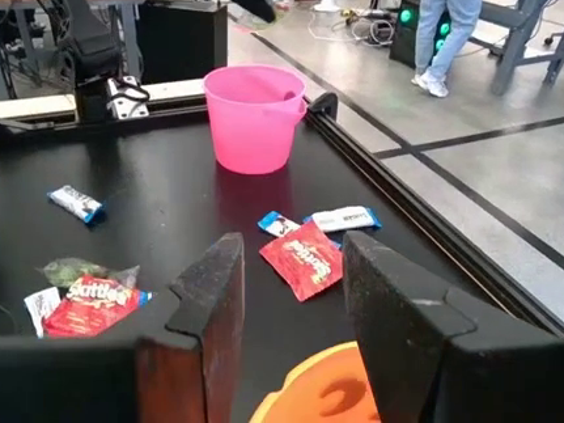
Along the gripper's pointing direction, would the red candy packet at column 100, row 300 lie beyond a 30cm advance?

no

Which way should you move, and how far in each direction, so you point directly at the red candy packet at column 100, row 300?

14.9cm to the left, then 18.1cm down

